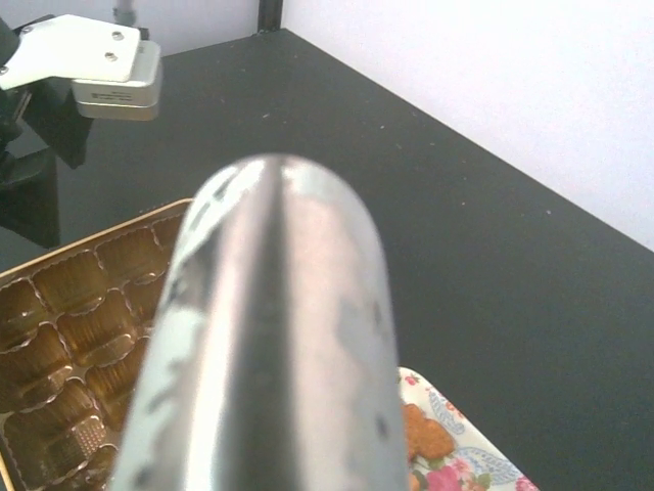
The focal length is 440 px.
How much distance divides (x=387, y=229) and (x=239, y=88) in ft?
0.943

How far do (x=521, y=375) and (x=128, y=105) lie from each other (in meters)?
0.326

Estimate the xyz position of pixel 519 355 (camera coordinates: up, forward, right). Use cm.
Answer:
(-8.5, 35.9, 14.8)

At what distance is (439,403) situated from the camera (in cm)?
31.0

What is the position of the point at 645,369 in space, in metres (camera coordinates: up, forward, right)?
(-0.098, 0.373, 0.249)

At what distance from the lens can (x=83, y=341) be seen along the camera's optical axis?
0.916ft

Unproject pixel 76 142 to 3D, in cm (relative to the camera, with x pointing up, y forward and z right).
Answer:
(7.4, 30.1, -18.1)

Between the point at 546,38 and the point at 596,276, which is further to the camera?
the point at 546,38

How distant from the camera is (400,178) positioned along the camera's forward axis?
1.606 ft

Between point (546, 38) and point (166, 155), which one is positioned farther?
point (546, 38)

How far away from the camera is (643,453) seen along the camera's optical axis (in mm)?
322

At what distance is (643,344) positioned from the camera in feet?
1.282

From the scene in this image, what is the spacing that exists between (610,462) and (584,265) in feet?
0.628

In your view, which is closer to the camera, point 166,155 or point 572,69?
point 166,155

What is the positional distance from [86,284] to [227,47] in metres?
0.472

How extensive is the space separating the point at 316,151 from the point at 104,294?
28.3cm

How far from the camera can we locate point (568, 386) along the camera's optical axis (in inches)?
13.73

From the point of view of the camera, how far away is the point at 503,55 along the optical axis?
0.524 meters

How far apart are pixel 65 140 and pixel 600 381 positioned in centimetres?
43.3

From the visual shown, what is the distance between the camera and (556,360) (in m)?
0.362

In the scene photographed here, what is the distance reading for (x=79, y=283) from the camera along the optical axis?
28.6cm

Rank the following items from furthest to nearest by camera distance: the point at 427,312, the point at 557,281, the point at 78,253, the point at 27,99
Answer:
the point at 557,281
the point at 427,312
the point at 78,253
the point at 27,99

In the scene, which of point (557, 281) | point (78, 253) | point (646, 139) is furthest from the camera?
point (646, 139)
